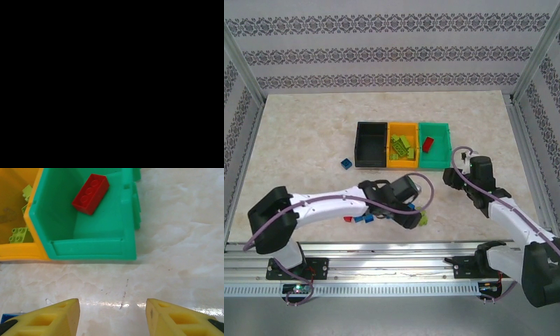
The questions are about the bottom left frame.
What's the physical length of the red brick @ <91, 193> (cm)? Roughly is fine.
7 cm
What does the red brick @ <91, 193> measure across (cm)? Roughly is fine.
4 cm
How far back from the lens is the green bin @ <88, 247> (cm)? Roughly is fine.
17 cm
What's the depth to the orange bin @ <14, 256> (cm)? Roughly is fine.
21 cm
